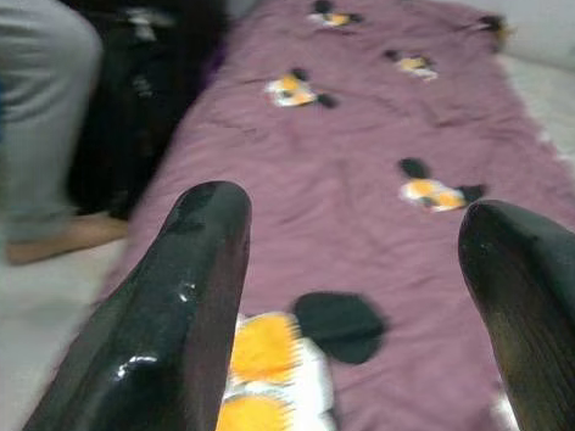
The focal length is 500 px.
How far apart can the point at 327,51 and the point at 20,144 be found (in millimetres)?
593

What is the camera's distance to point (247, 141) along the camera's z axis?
741 mm

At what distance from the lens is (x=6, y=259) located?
101.0 cm

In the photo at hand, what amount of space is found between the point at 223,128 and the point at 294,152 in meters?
0.119

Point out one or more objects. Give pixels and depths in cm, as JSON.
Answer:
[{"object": "dark bag", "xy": [133, 101], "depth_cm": 101.2}]

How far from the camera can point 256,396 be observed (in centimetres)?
41.8

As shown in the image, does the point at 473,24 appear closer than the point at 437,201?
No

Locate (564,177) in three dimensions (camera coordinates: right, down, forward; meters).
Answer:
(0.478, -0.065, 0.815)

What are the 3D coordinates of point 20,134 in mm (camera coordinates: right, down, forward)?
(-447, -137, 859)

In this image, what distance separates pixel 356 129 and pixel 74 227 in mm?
614

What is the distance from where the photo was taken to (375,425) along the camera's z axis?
1.355 feet

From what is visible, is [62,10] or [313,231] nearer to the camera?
[313,231]

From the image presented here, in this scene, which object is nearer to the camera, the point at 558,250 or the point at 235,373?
the point at 558,250

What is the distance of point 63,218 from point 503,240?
104.6cm

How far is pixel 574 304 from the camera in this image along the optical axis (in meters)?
0.062

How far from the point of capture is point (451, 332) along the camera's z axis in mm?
502

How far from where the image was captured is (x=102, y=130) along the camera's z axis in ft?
3.236

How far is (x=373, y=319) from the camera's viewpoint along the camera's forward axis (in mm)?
502
